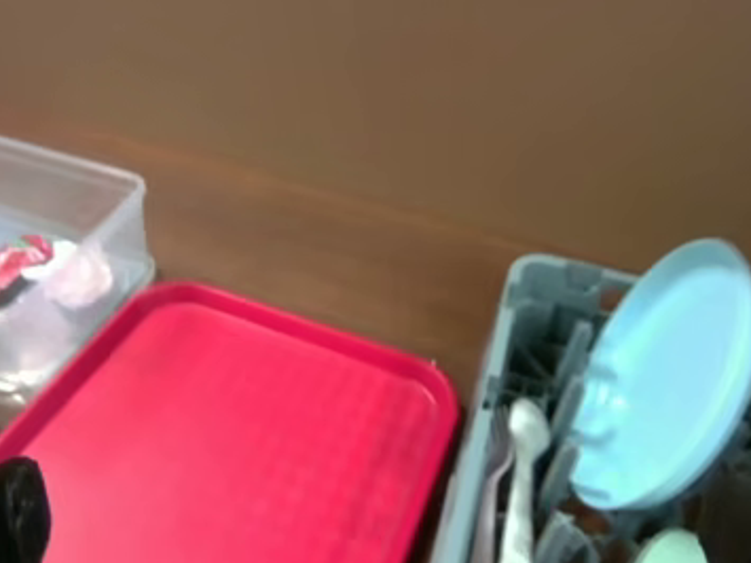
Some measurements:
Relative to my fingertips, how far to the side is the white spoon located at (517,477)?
9.5 centimetres to the right
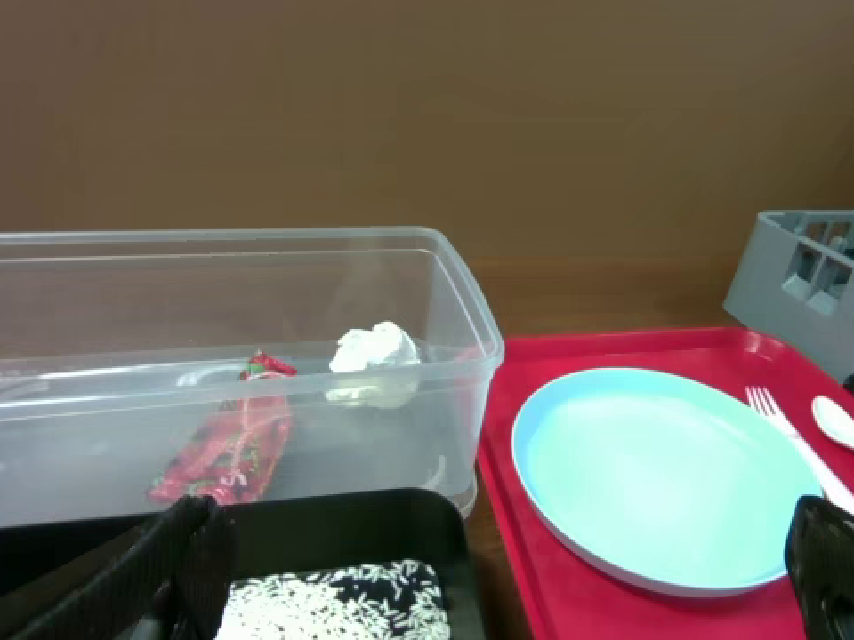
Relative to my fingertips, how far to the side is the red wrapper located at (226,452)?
12.4 centimetres to the left
